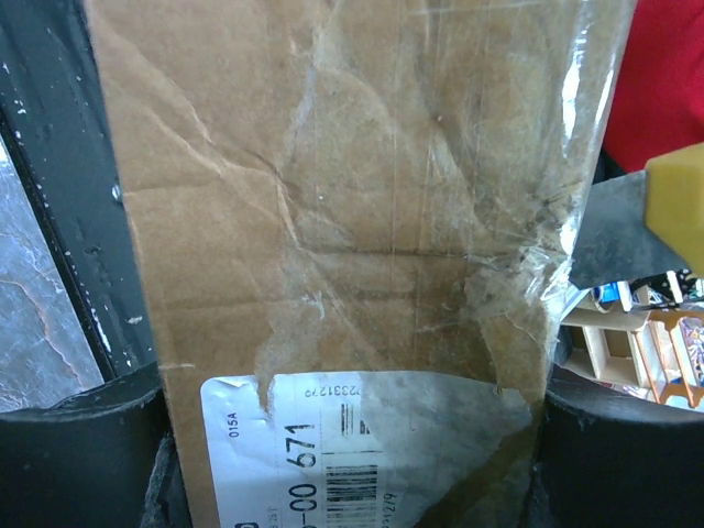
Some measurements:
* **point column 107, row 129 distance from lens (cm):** 29
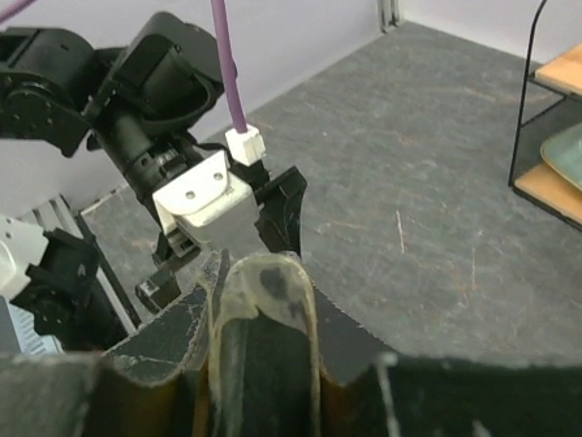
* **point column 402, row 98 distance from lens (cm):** 81
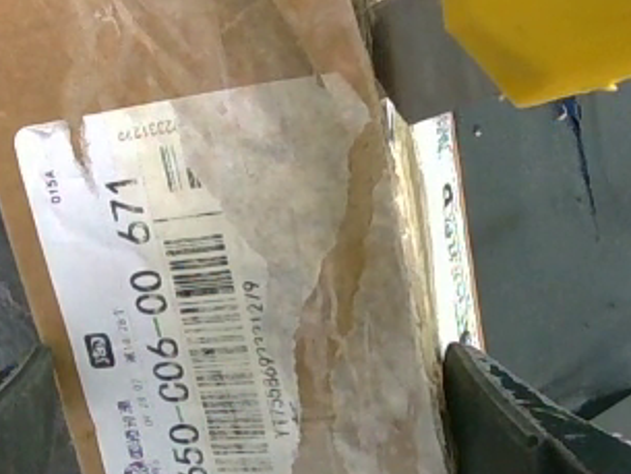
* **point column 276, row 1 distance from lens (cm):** 12
